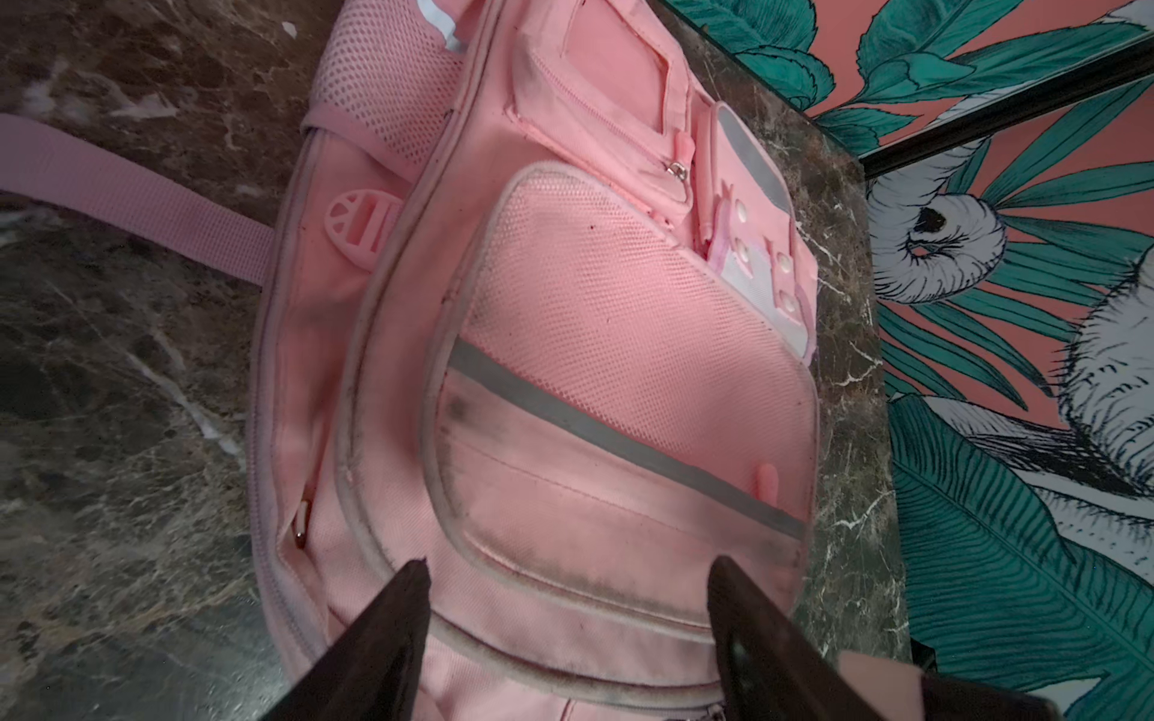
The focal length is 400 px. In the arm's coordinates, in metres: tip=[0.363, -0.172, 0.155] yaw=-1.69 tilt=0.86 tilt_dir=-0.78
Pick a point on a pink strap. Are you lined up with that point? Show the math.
Pink strap: at (138, 193)
Spot straight below the gripper: (478, 539)
Offset right in the picture ~ -0.109 m
Offset up in the picture ~ 0.119 m
Picture right, in the arm's axes = (cos(yaw), sin(yaw)) = (cos(-1.69), sin(-1.69)) = (-0.119, -0.993)
Picture up, in the arm's axes = (-sin(yaw), cos(yaw)) = (0.993, -0.119)
Move = offset right * picture right + offset up * picture up = -0.109 * (-0.119, -0.993) + 0.119 * (0.993, -0.119) = (0.131, 0.094) m
Target = tip + move = (0.363, -0.172) + (0.131, 0.094) = (0.494, -0.078) m
Distance to move = sqrt(0.131**2 + 0.094**2) = 0.161 m
Lined up (within 0.02 m)? 0.161 >= 0.02, so no
